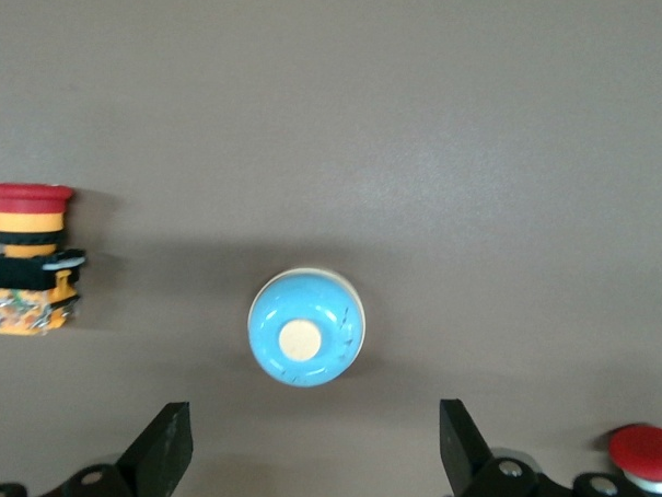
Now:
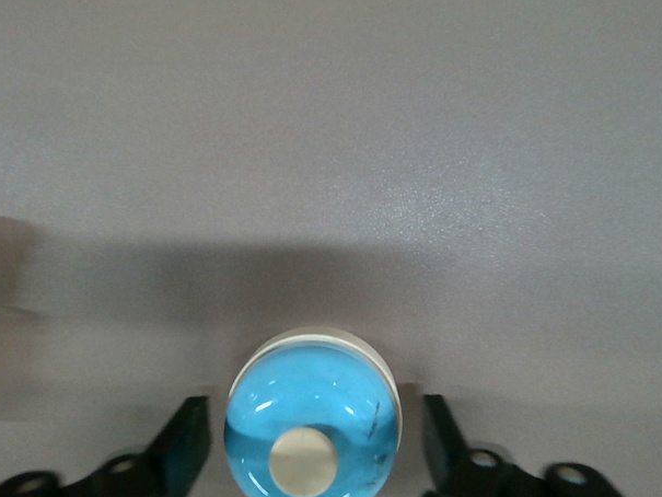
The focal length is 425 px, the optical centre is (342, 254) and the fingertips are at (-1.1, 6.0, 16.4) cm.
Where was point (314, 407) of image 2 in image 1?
[306, 308]
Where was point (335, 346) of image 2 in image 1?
[320, 275]
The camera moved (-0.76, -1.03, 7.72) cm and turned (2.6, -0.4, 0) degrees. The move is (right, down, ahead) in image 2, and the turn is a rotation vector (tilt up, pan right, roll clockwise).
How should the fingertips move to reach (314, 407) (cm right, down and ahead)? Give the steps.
Same point in image 1: (306, 308)
Lens distortion: small
With the camera's turn undone = (306, 308) rotated by (-2.6, 0.4, 0) degrees = (309, 328)
Parallax in y = 328 - 407 = -79 px
Pixels from centre = 328 - 254 = 74 px
Depth = (focal length * move down - pixels from centre * move ahead) / parallax = (425 * (-1.03) - 74 * 7.72) / (-79) = (-437.75 - 571.28) / (-79) = -1009.03 / (-79) = 12.8 cm
Right of the camera = (x - centre x) * depth / focal length = (314 - 342) * 12.8 / 425 = -0.8 cm
Down from the camera = (y - centre y) * depth / focal length = (407 - 254) * 12.8 / 425 = 4.6 cm
From the fingertips = (right, down, depth) - fingertips = (-0.8, 4.6, 12.8) - (-1.1, 6.0, 16.4) = (0.3, -1.4, -3.6) cm
Is that point where the fingertips would close? maybe
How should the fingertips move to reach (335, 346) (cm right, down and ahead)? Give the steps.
Same point in image 1: (320, 275)
Lens distortion: small
With the camera's turn undone = (320, 275) rotated by (-2.6, 0.4, 0) degrees = (323, 294)
Parallax in y = 294 - 346 = -52 px
Pixels from centre = 294 - 254 = 40 px
Depth = (focal length * move down - pixels from centre * move ahead) / parallax = (425 * (-1.03) - 40 * 7.72) / (-52) = (-437.75 - 308.8) / (-52) = -746.55 / (-52) = 14.4 cm
Right of the camera = (x - centre x) * depth / focal length = (335 - 342) * 14.4 / 425 = -0.2 cm
Down from the camera = (y - centre y) * depth / focal length = (346 - 254) * 14.4 / 425 = 3.1 cm
From the fingertips = (right, down, depth) - fingertips = (-0.2, 3.1, 14.4) - (-1.1, 6.0, 16.4) = (0.9, -2.9, -2.0) cm
Is that point where the fingertips would close? no
